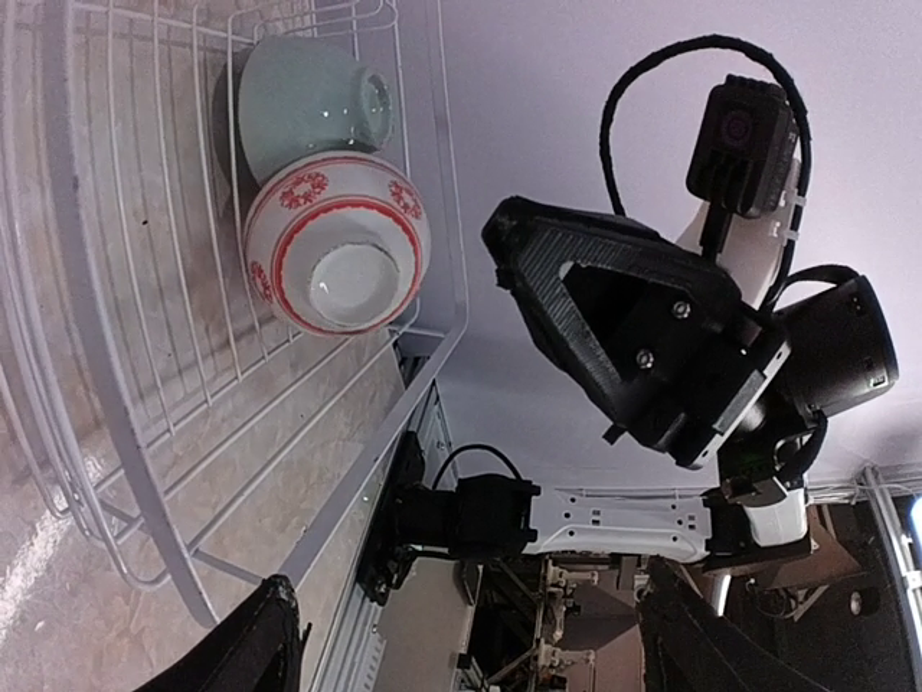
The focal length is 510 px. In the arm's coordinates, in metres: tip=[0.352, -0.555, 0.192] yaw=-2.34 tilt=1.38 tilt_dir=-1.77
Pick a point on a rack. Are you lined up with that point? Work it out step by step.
Rack: pixel (139, 310)
Where the gripper would land if it went straight down: (10, 499)
Offset right in the picture ≈ 0.069 m
Offset up in the picture ≈ 0.084 m
Picture right, in the arm's axes = (cos(yaw), sin(yaw)) = (cos(-2.34), sin(-2.34)) = (-0.696, -0.718)
Picture up, in the arm's axes = (-sin(yaw), cos(yaw)) = (0.718, -0.696)
Move = offset right · picture right + offset up · picture up = 0.069 · (-0.696, -0.718) + 0.084 · (0.718, -0.696) = (0.012, -0.108) m
Target = tip + move = (0.352, -0.555) + (0.012, -0.108) = (0.364, -0.663) m
Distance to move = √(0.012² + (-0.108)²) = 0.109 m
Lined up (within 0.02 m)? 0.109 ≥ 0.02, so no
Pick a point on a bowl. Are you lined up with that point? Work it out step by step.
Bowl: pixel (337, 241)
Where the gripper would land if it went straight down: (10, 499)
Offset right in the picture ≈ 0.100 m
Offset up in the picture ≈ 0.112 m
Picture right, in the arm's axes = (cos(yaw), sin(yaw)) = (cos(-2.34), sin(-2.34)) = (-0.696, -0.718)
Picture up, in the arm's axes = (-sin(yaw), cos(yaw)) = (0.718, -0.696)
Move = offset right · picture right + offset up · picture up = 0.100 · (-0.696, -0.718) + 0.112 · (0.718, -0.696) = (0.011, -0.150) m
Target = tip + move = (0.352, -0.555) + (0.011, -0.150) = (0.363, -0.705) m
Distance to move = √(0.011² + (-0.150)²) = 0.150 m
Lined up (within 0.02 m)? 0.150 ≥ 0.02, so no
